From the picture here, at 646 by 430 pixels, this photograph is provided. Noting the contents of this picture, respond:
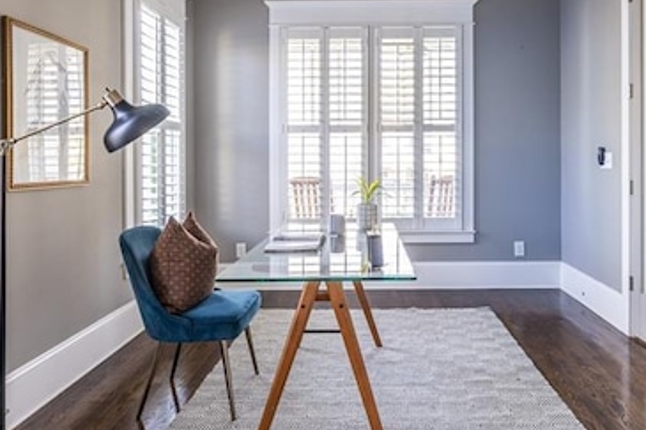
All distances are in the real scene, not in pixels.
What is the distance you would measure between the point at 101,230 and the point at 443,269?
110 inches

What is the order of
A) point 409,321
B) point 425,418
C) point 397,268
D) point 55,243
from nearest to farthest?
point 397,268
point 425,418
point 55,243
point 409,321

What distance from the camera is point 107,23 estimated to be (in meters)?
3.27

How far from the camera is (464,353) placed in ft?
10.6

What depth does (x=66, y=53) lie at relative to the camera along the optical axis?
285 cm

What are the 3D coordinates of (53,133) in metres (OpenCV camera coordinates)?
(-1.32, -0.42, 2.80)

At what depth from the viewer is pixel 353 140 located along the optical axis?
4.74 meters

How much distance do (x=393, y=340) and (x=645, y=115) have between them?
2.14 metres

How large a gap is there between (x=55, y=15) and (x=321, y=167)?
8.20 feet

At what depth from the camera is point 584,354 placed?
3.14 m

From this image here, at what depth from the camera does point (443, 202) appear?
15.5ft

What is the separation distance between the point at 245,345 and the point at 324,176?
180 cm

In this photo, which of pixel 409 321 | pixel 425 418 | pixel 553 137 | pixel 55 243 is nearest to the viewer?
pixel 425 418

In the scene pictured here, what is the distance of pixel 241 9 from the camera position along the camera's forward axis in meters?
4.76

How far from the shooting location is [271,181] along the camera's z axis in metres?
4.84

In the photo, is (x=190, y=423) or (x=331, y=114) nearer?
(x=190, y=423)

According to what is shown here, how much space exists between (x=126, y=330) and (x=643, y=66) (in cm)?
370

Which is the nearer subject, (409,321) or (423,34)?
(409,321)

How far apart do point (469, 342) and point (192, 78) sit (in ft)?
10.6

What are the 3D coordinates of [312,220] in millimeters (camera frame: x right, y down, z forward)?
(-74, 31, 4811)

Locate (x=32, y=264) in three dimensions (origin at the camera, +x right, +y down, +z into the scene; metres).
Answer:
(-1.35, 0.22, 2.73)

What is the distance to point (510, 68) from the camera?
4537 millimetres

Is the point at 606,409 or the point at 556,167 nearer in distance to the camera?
the point at 606,409
